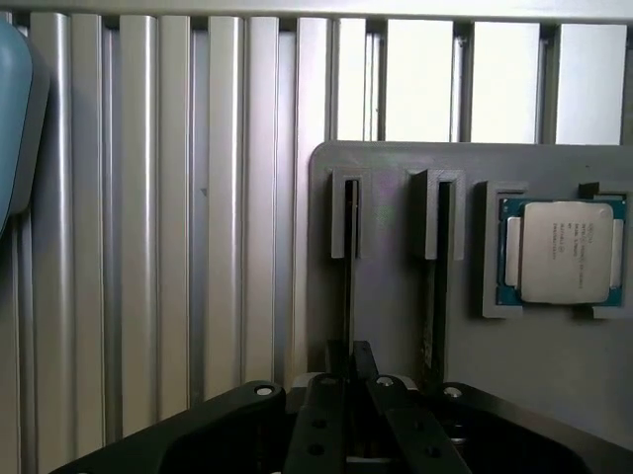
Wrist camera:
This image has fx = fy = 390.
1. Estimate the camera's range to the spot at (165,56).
I'd say 178 mm.
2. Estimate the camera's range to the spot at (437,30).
I'd say 177 mm.
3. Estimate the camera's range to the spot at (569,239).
I'd say 158 mm.
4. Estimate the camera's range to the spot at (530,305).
I'd say 174 mm.
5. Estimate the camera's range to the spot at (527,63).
I'd say 177 mm.
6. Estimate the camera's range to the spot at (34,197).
I'd say 179 mm.
